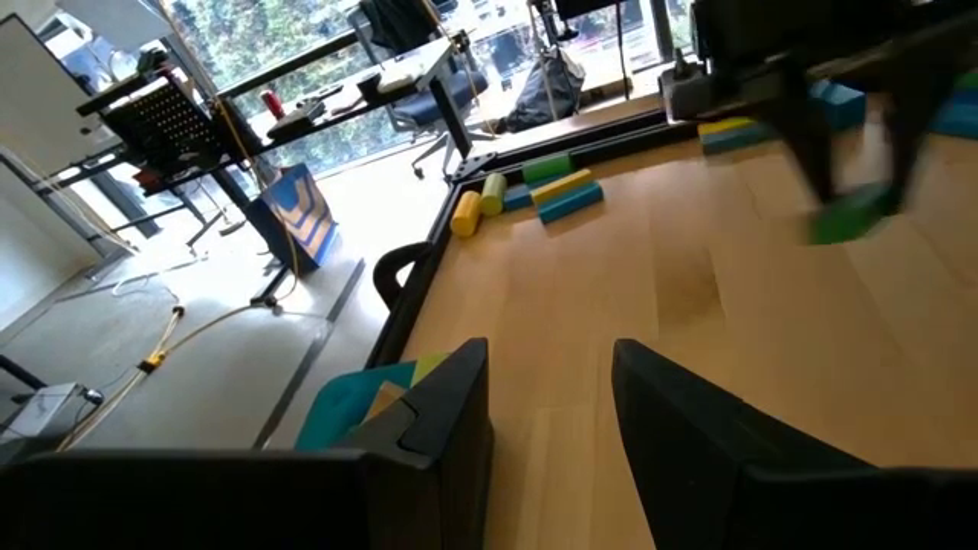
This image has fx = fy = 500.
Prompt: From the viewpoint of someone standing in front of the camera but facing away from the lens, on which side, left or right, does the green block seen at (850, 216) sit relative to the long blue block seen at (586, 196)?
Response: right

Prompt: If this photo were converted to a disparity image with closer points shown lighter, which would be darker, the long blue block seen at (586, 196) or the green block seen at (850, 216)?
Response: the long blue block

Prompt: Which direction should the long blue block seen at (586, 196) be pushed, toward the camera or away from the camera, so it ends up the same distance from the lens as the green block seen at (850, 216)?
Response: toward the camera

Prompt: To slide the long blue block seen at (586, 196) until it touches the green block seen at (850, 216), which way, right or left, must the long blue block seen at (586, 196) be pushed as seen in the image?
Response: right

